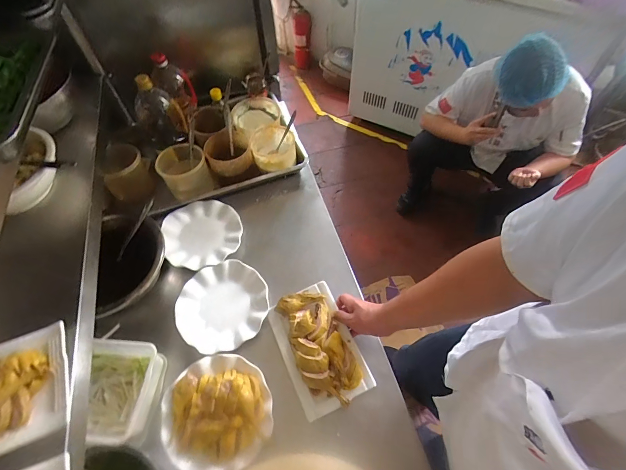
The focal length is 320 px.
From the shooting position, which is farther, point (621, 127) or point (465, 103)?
point (621, 127)

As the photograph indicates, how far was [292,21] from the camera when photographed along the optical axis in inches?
80.90

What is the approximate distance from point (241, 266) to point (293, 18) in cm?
190.7

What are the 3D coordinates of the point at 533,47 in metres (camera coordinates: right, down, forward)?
(0.683, -0.578, 0.987)

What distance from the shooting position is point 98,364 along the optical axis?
2.216 ft

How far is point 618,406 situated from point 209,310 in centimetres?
69.0

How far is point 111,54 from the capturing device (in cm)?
107.9

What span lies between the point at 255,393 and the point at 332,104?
6.775 feet

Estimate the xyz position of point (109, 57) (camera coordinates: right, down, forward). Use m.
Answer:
(-0.699, -0.607, 1.088)

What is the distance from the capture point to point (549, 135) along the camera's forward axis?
1.38m

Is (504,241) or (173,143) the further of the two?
(173,143)

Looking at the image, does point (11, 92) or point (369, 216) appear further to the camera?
point (369, 216)

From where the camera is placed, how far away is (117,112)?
37.70 inches

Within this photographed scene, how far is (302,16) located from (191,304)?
6.527ft

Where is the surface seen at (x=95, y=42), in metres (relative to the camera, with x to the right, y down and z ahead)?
(-0.715, -0.631, 1.043)

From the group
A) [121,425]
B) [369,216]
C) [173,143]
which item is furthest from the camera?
[369,216]

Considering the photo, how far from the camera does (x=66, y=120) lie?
747 millimetres

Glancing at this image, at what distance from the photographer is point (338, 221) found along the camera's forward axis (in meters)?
1.75

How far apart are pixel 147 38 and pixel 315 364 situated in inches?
43.70

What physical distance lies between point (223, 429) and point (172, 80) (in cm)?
85.7

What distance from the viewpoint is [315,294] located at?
0.73 m

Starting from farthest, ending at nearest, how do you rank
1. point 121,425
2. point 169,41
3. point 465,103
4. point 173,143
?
point 465,103, point 169,41, point 173,143, point 121,425

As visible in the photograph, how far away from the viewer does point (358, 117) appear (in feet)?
7.08
